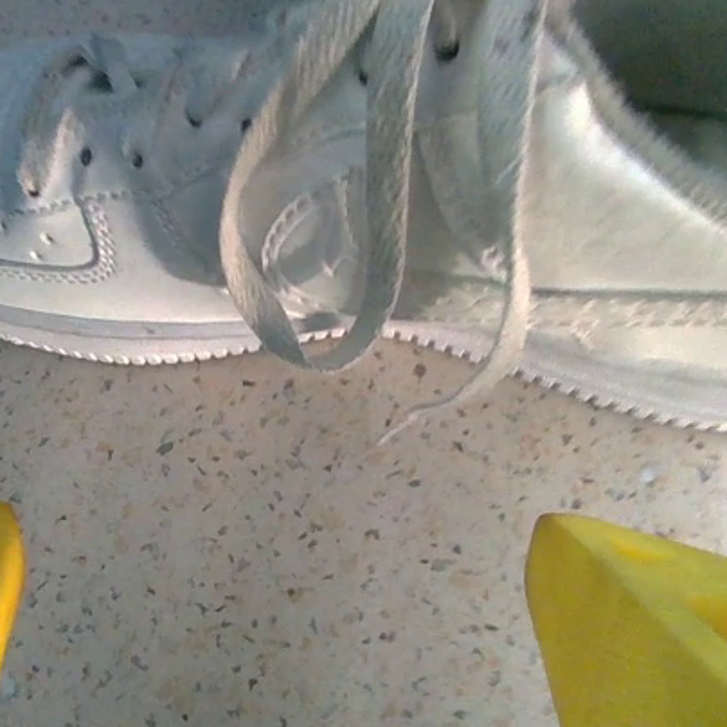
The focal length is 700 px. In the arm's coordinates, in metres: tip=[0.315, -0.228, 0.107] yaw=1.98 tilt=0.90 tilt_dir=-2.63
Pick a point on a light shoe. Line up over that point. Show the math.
Light shoe: at (585, 200)
Where the gripper would land: (324, 577)
Gap right in the picture ≈ 0.049 m
Gap up in the picture ≈ 0.051 m
Picture right, in the arm's axes = (cos(yaw), sin(yaw)) = (cos(1.98), sin(1.98)) = (-0.398, 0.917)
Picture up, in the arm's axes = (-sin(yaw), cos(yaw)) = (-0.917, -0.398)
Move = gap right · picture right + gap up · picture up = 0.049 · (-0.398, 0.917) + 0.051 · (-0.917, -0.398) = (-0.066, 0.025) m
New position = tip + move = (0.315, -0.228) + (-0.066, 0.025) = (0.249, -0.203) m
Distance to move = √((-0.066)² + 0.025²) = 0.071 m
Already lined up (within 0.02 m)? 0.071 ≥ 0.02, so no
